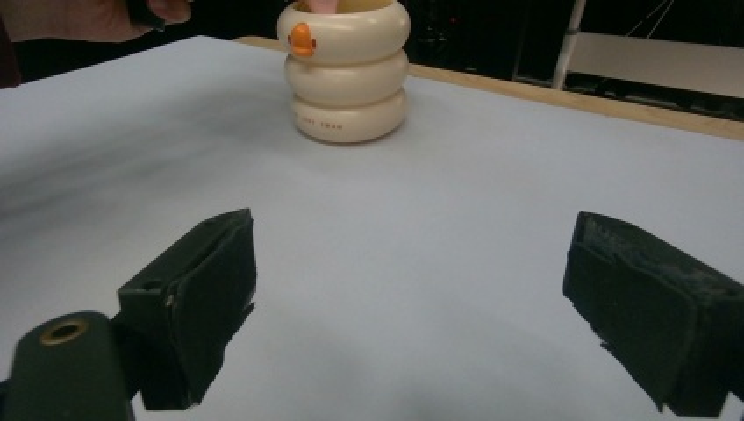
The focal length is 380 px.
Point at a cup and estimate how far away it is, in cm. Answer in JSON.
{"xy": [346, 74], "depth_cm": 27.9}
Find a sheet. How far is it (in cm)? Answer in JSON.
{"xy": [439, 228], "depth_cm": 23.4}
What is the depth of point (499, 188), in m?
0.266
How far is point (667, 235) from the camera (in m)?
0.225
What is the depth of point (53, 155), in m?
0.321
